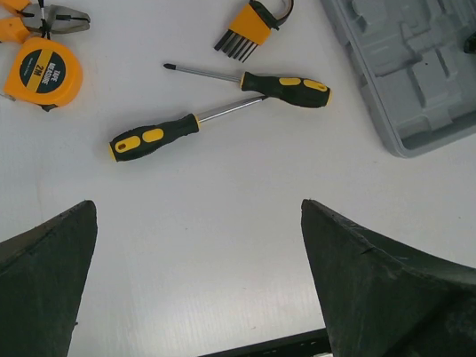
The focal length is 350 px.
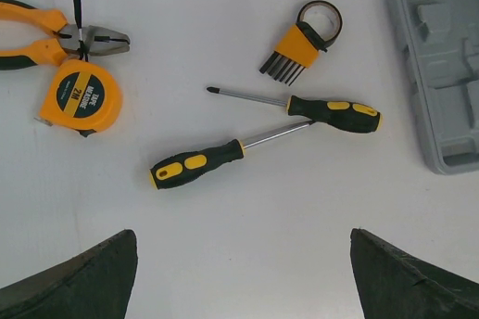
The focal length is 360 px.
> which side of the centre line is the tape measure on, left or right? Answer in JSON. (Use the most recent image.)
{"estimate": "left"}
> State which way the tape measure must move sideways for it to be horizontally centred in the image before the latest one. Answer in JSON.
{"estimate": "right"}
